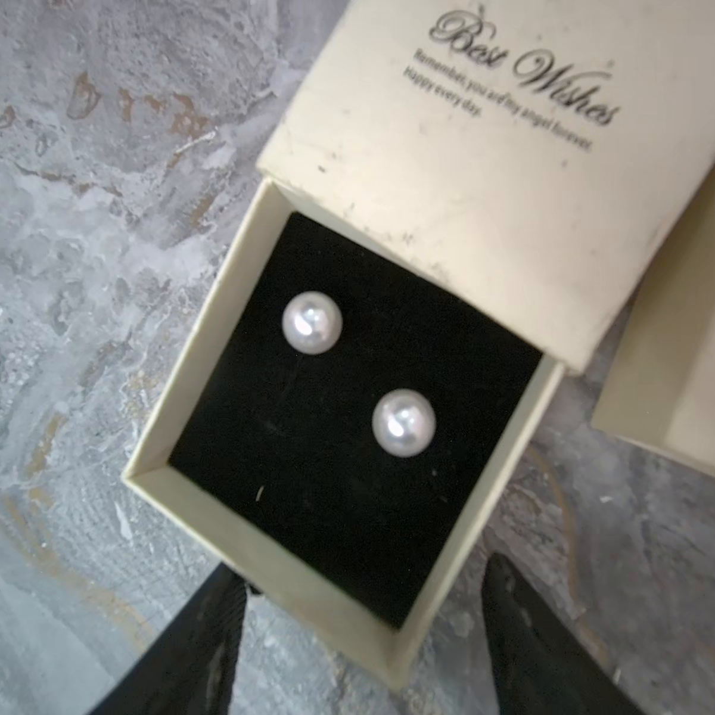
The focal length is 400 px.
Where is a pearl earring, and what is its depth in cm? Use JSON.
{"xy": [313, 319], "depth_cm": 9.7}
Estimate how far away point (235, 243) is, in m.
0.10
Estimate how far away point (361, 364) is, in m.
0.10
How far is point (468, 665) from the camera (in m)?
0.11
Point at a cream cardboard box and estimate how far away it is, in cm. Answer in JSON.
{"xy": [491, 152], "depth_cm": 8.2}
